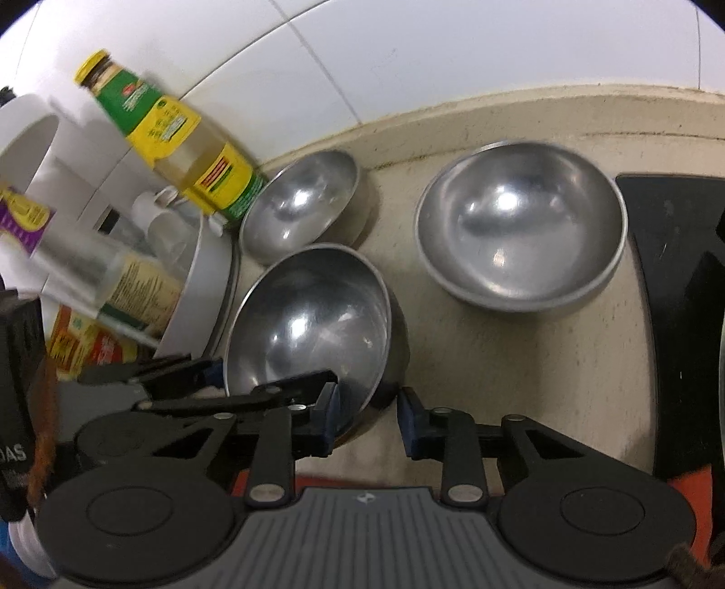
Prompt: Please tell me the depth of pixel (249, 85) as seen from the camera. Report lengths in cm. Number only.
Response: 23.8

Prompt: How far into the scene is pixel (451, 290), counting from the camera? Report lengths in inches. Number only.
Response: 5.8

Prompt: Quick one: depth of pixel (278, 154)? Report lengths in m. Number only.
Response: 0.318

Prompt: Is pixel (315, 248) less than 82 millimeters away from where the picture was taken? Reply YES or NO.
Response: NO.

